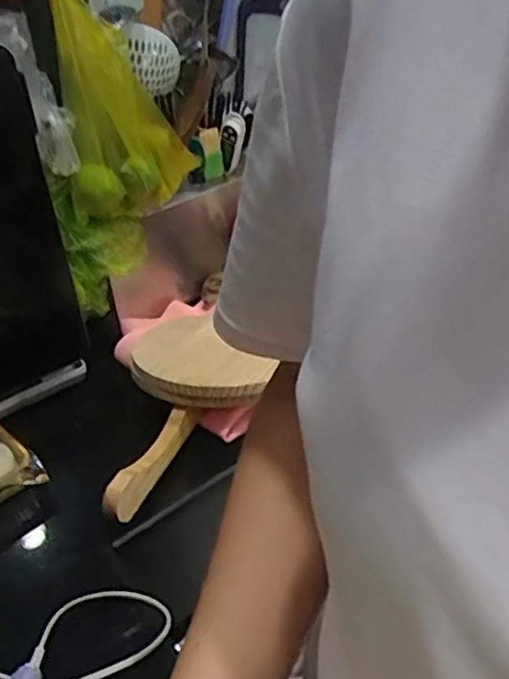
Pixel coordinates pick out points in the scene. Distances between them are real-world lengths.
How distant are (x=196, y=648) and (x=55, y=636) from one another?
201mm

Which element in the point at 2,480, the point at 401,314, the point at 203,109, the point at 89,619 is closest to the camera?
the point at 401,314

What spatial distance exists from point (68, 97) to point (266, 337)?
38.2 centimetres

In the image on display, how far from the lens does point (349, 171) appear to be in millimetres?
210

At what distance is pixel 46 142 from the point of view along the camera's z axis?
58.7 centimetres

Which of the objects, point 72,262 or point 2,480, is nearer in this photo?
point 2,480

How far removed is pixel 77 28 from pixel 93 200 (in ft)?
0.514

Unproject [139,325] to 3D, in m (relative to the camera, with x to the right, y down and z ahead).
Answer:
(-0.137, -0.018, 0.766)

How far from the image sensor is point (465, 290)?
172 mm

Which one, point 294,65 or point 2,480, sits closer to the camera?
point 294,65

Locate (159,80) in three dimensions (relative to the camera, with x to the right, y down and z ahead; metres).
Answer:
(-0.110, -0.297, 0.731)

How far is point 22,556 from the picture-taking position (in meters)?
0.622

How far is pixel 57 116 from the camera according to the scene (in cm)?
60.8

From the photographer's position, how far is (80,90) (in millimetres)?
593

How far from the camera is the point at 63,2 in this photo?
564 mm

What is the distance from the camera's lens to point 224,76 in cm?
87.7

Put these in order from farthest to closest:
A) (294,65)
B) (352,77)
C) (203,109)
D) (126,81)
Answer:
(203,109)
(126,81)
(294,65)
(352,77)

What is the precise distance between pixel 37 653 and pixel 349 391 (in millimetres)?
383

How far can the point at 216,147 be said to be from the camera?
78.1 centimetres

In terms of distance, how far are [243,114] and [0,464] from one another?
1.615 feet

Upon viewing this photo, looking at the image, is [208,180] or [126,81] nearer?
[126,81]

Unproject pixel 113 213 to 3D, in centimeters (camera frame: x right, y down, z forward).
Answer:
(-14.6, -13.0, 66.2)

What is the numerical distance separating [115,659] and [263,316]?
29.4 cm
